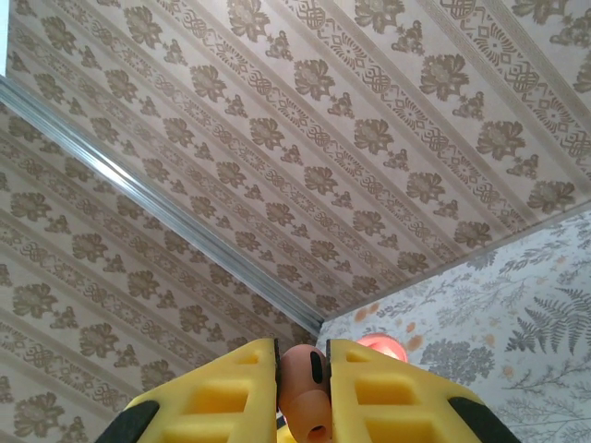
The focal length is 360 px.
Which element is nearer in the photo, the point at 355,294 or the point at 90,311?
the point at 90,311

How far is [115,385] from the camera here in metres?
0.666

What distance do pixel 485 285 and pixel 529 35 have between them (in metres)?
0.373

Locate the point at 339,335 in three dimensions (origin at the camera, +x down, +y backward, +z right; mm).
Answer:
(269, -847, 97)

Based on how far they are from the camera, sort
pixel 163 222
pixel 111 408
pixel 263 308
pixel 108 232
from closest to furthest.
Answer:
pixel 111 408
pixel 108 232
pixel 163 222
pixel 263 308

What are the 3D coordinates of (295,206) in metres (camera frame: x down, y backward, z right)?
(-0.032, -0.772, -0.007)

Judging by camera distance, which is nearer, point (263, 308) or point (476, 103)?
point (476, 103)

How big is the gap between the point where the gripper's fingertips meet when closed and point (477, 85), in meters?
0.540

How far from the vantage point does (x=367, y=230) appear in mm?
752

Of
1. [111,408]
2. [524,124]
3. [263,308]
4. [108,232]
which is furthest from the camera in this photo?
[263,308]

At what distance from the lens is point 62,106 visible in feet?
2.598

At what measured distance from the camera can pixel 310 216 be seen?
0.777 m

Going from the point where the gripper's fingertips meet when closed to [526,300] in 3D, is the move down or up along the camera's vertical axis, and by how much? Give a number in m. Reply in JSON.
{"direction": "down", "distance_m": 0.079}

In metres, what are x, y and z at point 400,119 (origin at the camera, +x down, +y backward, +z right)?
(-0.164, -0.578, 0.164)

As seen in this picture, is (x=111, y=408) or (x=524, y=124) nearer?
(x=524, y=124)

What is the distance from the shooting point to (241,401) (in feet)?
0.232

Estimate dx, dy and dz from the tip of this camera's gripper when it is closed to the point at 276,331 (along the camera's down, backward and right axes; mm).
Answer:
(251, -841, -57)

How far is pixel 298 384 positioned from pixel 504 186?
2.039ft

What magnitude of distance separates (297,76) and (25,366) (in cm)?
66.6

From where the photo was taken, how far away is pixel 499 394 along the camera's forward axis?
1.511 ft

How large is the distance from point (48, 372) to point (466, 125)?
80.6 centimetres

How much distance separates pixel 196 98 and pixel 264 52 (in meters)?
0.173

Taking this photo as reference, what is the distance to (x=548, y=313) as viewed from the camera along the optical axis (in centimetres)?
47.8

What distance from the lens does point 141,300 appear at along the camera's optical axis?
76.8 cm

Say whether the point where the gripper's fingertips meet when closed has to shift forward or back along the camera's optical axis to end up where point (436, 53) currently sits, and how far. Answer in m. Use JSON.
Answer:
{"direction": "forward", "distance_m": 0.407}

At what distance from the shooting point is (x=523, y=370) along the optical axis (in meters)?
0.455

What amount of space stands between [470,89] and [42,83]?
2.759ft
